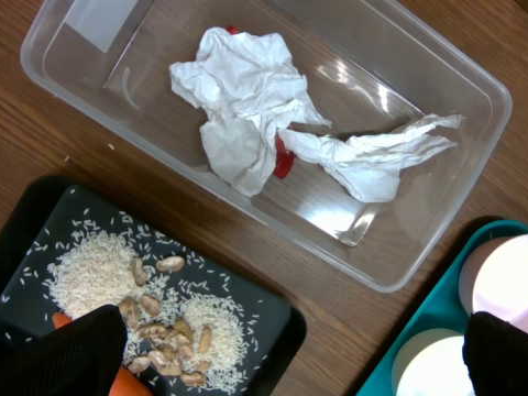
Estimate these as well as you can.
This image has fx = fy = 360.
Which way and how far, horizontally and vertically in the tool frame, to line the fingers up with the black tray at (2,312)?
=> left: 27.4 cm, then down: 16.9 cm
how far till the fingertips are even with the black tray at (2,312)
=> about 17.8 cm
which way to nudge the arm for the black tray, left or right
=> left
